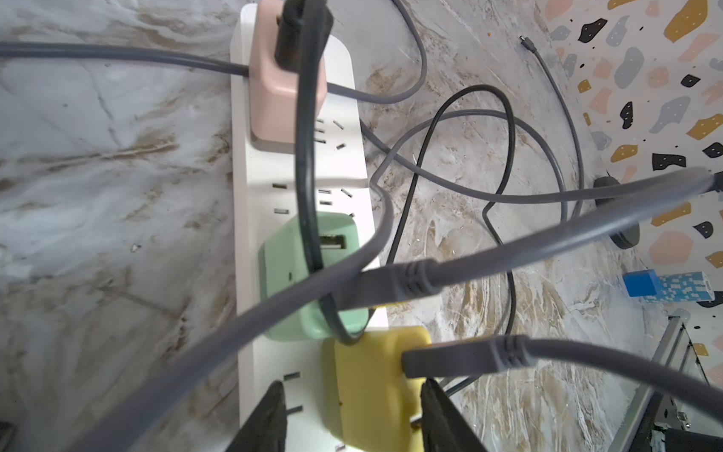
**Question:** Checking: how far is the spot at pixel (637, 449) from my camera right now?
**Answer:** 12.5 inches or so.

**Question:** Compute the depth of the grey plug near (458, 359) in camera coordinates.
**Answer:** The camera is 3.2 inches from the grey plug near (458, 359).

**Question:** What distance is the yellow adapter near (372, 409) from the camera at?
**Answer:** Maybe 3.8 inches.

**Question:** I'd like to know the distance between the spot at pixel (243, 362) and the grey plug near (458, 359).
**Answer:** 3.7 inches

**Question:** Is the separation between the spot at pixel (664, 313) and the camera under 8.8 inches? Answer yes or no.
**Answer:** no

**Question:** Which of these two is further from the camera: the spot at pixel (414, 56), the spot at pixel (243, 362)?
**Answer:** The spot at pixel (414, 56), by depth.

**Question:** I'd like to know which is nearer the camera: the spot at pixel (72, 69) or the spot at pixel (335, 322).
**Answer:** The spot at pixel (335, 322) is the nearer one.

